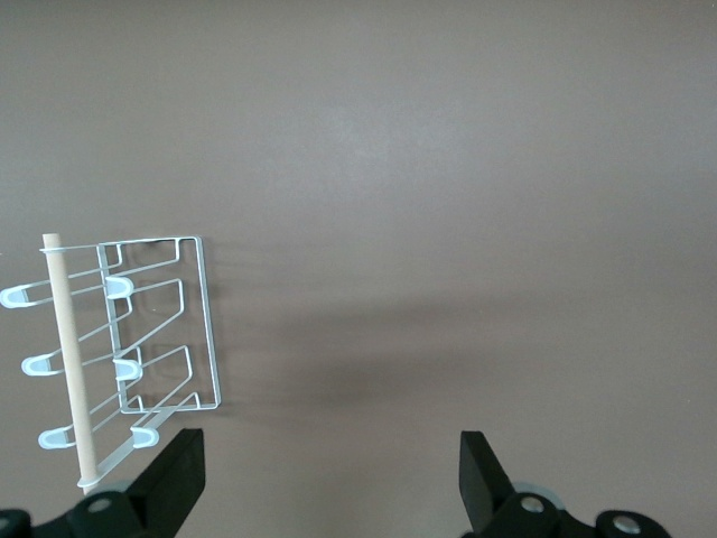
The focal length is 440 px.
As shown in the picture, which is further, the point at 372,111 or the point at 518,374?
the point at 518,374

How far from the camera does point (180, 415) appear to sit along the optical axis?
22.94 inches

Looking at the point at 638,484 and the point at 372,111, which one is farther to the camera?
the point at 638,484

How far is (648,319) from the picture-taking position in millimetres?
539

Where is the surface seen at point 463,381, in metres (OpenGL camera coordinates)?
(0.131, -0.139, -0.560)

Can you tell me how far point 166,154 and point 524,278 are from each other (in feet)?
1.543

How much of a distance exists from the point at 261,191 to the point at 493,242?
29.3 centimetres

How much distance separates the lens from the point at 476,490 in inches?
5.02

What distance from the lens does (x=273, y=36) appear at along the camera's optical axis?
1.674 feet

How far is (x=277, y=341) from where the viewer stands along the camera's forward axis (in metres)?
0.563

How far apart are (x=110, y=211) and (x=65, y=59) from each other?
18.7 cm

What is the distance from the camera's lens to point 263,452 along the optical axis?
0.585 meters

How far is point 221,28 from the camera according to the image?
0.512m

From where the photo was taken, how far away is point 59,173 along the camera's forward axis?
54.3cm

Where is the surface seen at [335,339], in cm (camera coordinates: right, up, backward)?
(-3.4, -8.4, -55.9)

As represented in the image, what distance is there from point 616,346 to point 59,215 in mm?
729

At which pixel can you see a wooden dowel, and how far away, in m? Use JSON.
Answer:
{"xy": [64, 358], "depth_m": 0.392}
